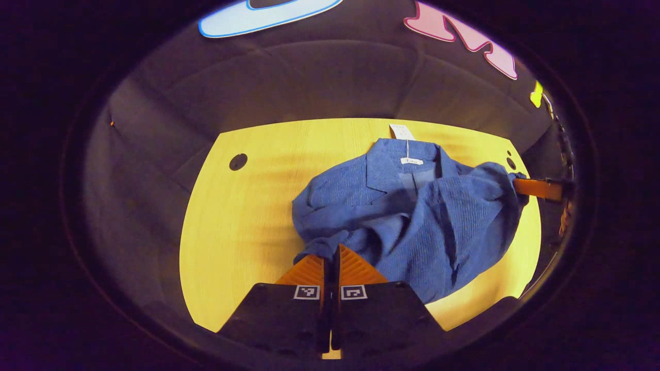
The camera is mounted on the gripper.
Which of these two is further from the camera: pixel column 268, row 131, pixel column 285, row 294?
Pixel column 268, row 131.
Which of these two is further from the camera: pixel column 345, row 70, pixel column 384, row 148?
Pixel column 384, row 148.
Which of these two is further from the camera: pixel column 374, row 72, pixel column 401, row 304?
Pixel column 374, row 72.
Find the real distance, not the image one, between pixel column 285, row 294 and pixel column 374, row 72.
About 0.381 meters.
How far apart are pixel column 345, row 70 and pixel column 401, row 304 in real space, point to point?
About 0.372 meters.
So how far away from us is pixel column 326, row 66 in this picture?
About 0.229 meters.
